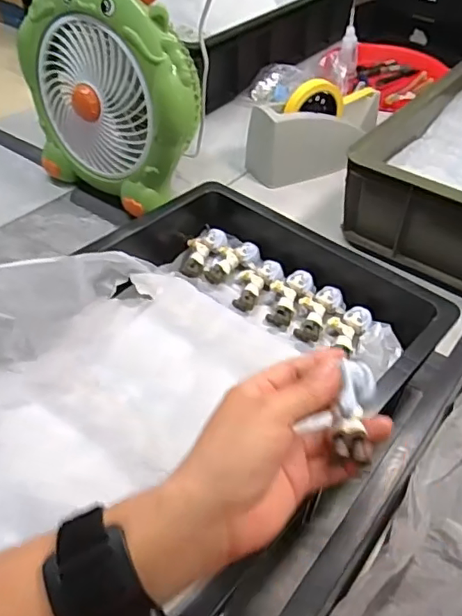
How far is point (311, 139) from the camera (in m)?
0.725
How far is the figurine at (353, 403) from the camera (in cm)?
31.0
